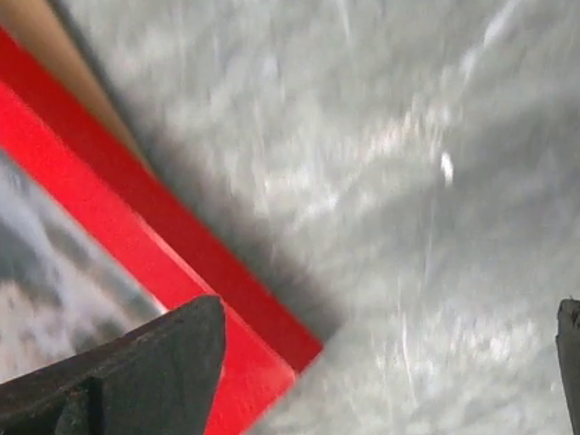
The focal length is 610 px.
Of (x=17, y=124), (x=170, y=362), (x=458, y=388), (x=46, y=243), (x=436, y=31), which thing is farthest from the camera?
(x=46, y=243)

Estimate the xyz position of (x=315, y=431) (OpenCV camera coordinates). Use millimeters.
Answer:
(10, 82, 232)

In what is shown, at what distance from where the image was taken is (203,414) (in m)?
0.140

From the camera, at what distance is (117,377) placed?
0.103 m

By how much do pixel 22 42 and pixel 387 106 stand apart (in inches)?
5.24

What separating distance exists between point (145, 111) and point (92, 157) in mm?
26

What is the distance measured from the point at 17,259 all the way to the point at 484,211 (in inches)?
7.63

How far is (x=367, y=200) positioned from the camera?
7.77 inches

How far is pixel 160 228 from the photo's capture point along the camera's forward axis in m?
0.210

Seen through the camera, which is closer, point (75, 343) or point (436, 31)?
point (436, 31)

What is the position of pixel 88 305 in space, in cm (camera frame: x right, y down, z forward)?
(-7.8, 3.5, 26.1)

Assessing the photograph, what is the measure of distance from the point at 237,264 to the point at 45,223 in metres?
0.088

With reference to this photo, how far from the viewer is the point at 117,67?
0.230m

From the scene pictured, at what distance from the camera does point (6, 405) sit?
0.289 feet

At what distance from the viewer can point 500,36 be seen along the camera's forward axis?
6.48 inches

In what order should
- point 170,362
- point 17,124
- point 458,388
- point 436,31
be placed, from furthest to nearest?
point 17,124
point 458,388
point 436,31
point 170,362

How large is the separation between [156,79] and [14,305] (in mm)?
124

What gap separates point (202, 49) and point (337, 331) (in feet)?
0.350

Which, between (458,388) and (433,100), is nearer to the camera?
(433,100)

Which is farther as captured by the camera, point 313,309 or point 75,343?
point 75,343

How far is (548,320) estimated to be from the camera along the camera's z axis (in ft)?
0.583

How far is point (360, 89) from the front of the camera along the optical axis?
0.618 feet

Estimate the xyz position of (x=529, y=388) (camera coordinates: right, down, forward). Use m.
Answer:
(0.078, 0.057, 0.186)
